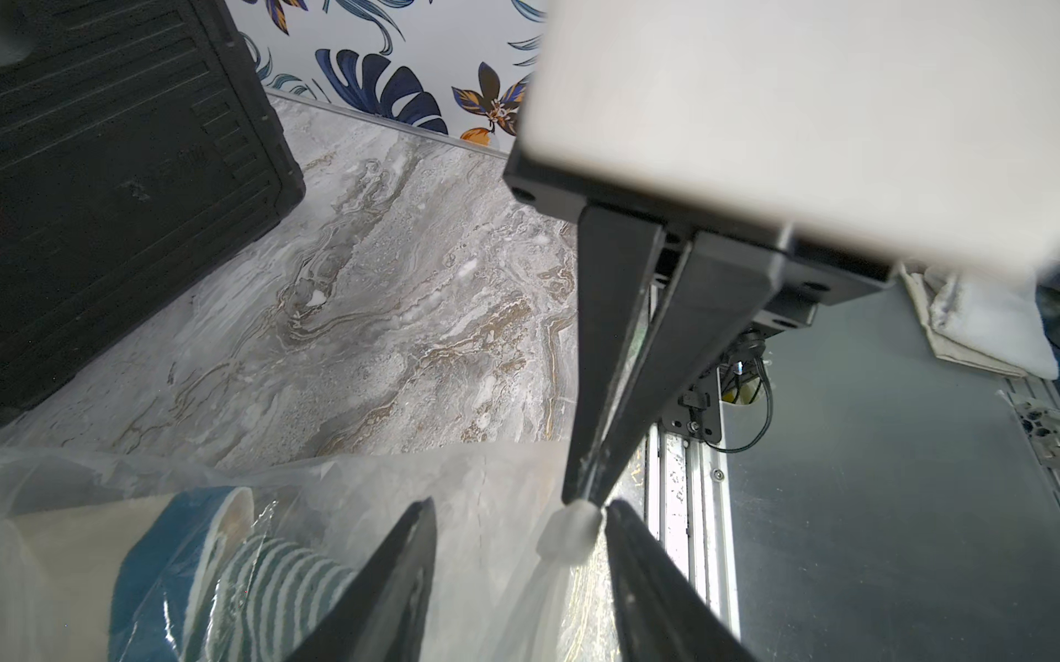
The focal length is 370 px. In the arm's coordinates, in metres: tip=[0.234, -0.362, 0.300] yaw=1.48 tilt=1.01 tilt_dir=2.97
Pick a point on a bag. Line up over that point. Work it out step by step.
Bag: at (568, 532)
Spot straight below the gripper: (482, 544)
Offset right in the picture ≈ 0.013 m
Offset up in the picture ≈ -0.001 m
Picture right, in the arm's axes = (cos(yaw), sin(yaw)) = (cos(1.48), sin(1.48)) = (0.091, 0.996)
Picture up, in the arm's axes = (-sin(yaw), cos(yaw)) = (-0.996, 0.091)
Move = offset right × picture right + offset up × picture up = 0.013 × (0.091, 0.996) + (-0.001) × (-0.996, 0.091) = (0.002, 0.013) m
New position = tip + move = (0.234, -0.362) + (0.002, 0.013) = (0.236, -0.349) m
Length of the move = √(0.002² + 0.013²) = 0.013 m
Lined up to begin with (within 0.02 m)? 0.013 < 0.02, so yes
